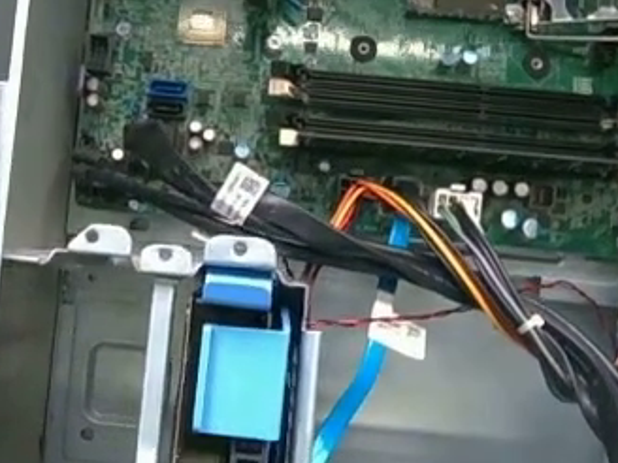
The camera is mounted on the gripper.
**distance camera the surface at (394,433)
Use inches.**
13.5 in

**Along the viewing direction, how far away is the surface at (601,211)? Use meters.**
0.334 m

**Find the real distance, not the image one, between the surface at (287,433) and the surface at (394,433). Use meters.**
0.163 m

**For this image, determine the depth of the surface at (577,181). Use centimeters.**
33.3 cm

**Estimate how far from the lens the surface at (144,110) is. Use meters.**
0.318 m

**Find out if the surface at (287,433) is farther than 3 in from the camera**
Yes

